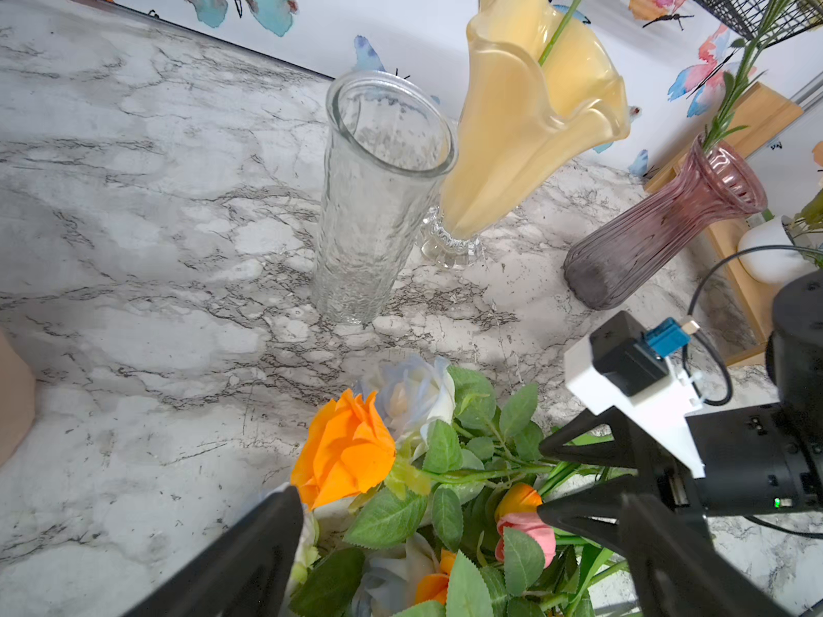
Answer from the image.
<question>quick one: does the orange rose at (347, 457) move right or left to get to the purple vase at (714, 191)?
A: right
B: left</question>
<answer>A</answer>
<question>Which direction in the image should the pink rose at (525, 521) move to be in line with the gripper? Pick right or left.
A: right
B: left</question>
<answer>B</answer>
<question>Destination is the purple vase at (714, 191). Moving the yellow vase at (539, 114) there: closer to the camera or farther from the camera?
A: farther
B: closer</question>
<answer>A</answer>
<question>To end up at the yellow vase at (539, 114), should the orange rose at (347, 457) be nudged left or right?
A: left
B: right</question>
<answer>B</answer>
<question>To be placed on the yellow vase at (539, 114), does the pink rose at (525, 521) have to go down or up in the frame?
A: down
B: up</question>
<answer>B</answer>
